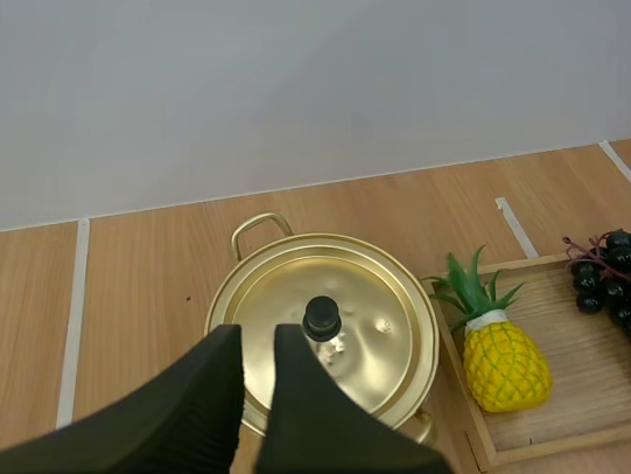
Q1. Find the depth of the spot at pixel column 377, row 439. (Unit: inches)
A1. Around 2.5 inches

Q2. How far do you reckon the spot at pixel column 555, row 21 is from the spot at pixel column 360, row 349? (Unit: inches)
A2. Around 13.1 inches

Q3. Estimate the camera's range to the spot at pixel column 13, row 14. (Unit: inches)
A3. Around 11.8 inches

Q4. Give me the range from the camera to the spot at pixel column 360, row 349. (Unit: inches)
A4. Around 12.8 inches

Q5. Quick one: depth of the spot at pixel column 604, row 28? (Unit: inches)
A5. Around 16.3 inches

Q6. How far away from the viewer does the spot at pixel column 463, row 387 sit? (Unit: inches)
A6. Around 14.1 inches

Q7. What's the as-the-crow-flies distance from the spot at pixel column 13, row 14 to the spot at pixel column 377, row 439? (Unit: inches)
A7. Around 14.4 inches

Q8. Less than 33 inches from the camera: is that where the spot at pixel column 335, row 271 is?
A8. Yes

